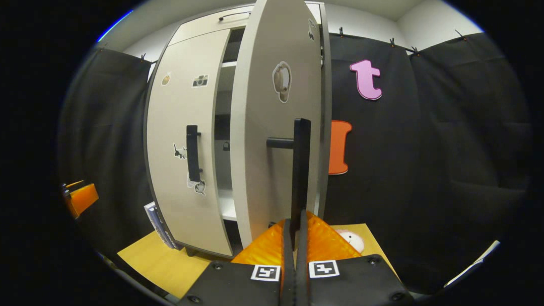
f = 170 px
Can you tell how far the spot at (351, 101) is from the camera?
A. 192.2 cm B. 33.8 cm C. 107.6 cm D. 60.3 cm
D. 60.3 cm

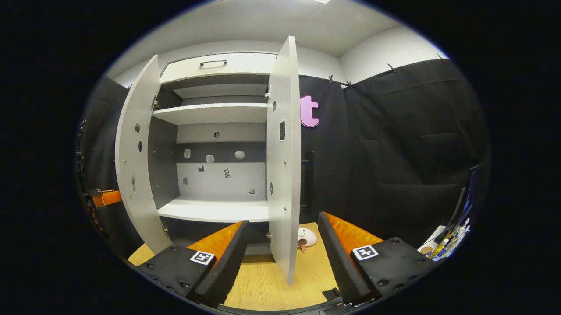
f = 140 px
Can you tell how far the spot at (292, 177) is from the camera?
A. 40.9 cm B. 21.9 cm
B. 21.9 cm

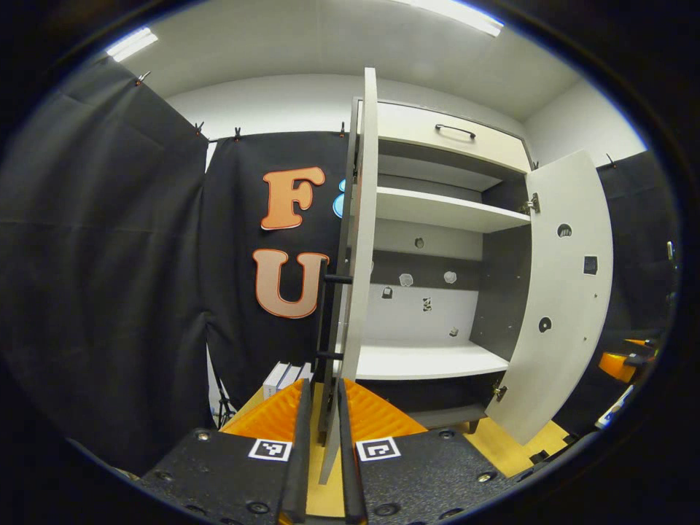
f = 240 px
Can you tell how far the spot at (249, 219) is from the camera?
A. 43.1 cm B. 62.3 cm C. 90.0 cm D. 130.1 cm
B. 62.3 cm

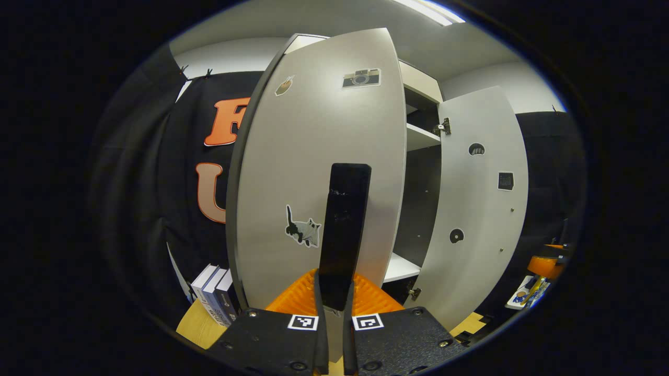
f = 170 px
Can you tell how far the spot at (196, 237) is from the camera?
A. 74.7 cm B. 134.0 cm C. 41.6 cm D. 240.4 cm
C. 41.6 cm

